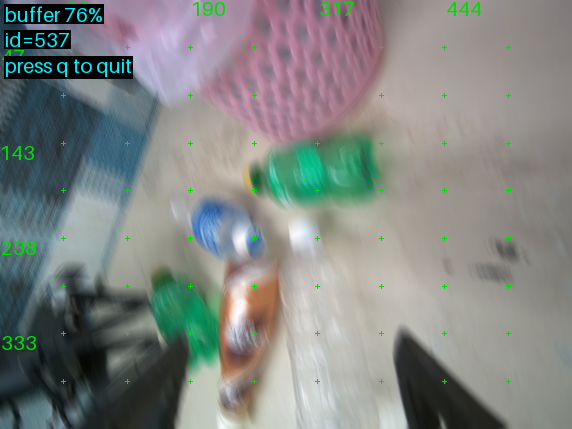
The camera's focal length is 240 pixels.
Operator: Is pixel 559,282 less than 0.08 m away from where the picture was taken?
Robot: no
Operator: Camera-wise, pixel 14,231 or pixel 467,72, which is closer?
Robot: Pixel 467,72 is nearer the lens.
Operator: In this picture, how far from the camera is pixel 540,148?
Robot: About 0.174 m from the camera.
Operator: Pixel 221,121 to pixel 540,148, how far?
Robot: approx 0.439 m
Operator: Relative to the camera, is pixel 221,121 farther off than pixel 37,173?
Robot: no
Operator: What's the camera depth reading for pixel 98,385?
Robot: Around 0.286 m.
